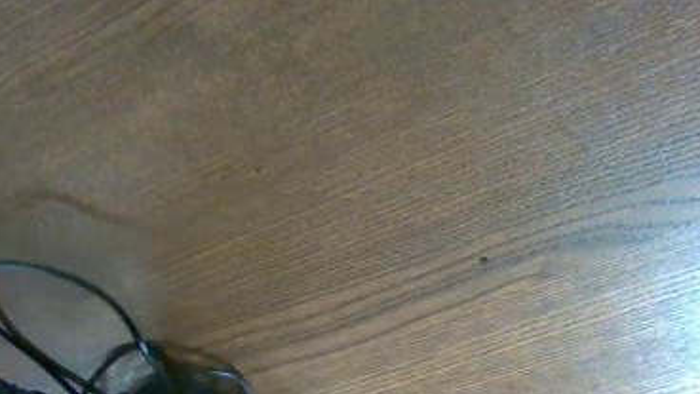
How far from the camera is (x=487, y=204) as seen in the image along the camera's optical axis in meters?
0.27

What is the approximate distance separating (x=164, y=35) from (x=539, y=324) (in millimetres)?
211

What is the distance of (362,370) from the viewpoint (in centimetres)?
29.8

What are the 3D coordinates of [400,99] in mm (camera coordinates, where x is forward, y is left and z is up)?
(263, -21, 41)

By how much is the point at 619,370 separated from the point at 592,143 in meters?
0.10

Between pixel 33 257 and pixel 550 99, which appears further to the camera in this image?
pixel 33 257

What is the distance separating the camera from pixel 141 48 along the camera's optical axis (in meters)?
0.28

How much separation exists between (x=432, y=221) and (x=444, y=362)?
0.227ft

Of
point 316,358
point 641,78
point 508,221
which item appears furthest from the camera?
point 316,358

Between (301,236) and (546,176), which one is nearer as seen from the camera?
(546,176)

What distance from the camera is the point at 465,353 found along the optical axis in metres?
0.29

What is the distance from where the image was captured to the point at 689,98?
24.5cm

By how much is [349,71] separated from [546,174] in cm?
9.4

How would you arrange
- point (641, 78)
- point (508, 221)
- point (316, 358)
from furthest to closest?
point (316, 358)
point (508, 221)
point (641, 78)

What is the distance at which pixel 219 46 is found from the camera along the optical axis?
0.27m

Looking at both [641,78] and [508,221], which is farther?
[508,221]

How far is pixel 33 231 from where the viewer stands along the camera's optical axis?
1.008ft

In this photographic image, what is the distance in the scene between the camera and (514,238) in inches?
10.63

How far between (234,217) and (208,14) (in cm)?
9.2

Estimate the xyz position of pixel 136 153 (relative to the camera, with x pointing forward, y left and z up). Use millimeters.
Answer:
(288, 100, 20)

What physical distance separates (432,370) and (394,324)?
0.03 metres

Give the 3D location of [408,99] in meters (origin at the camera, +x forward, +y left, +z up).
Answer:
(0.262, -0.025, 0.041)

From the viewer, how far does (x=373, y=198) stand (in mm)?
275
